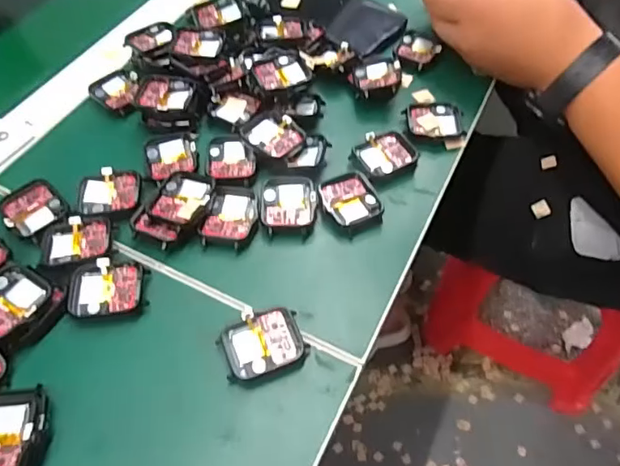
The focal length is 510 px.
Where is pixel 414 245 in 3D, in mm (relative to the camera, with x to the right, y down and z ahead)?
(71, 8, 348)

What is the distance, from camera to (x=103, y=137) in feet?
1.293

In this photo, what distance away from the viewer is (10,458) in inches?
10.05

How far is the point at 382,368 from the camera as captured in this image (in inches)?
40.48

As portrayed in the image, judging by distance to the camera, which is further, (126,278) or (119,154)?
(119,154)

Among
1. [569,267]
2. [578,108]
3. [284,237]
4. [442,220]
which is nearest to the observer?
[284,237]

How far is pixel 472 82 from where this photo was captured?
1.441 ft

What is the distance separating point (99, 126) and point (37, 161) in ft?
0.170

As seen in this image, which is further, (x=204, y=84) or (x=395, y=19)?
(x=395, y=19)

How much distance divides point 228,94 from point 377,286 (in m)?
0.202

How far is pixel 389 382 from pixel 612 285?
1.775 ft

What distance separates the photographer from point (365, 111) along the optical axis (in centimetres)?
42.4

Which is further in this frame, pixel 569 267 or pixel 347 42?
pixel 569 267

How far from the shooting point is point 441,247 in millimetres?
719

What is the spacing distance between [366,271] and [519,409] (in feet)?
2.646

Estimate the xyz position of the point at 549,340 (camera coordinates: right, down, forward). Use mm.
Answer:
(496, 221, 1062)

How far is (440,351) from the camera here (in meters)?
1.072

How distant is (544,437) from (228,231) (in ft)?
2.865

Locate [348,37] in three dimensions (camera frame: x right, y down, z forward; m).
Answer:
(0.034, -0.176, 0.461)

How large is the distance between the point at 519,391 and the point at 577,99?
2.510 feet

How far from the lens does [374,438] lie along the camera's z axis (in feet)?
3.127

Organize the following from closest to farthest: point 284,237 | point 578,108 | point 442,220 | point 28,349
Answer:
1. point 28,349
2. point 284,237
3. point 578,108
4. point 442,220

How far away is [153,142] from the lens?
38.8 centimetres
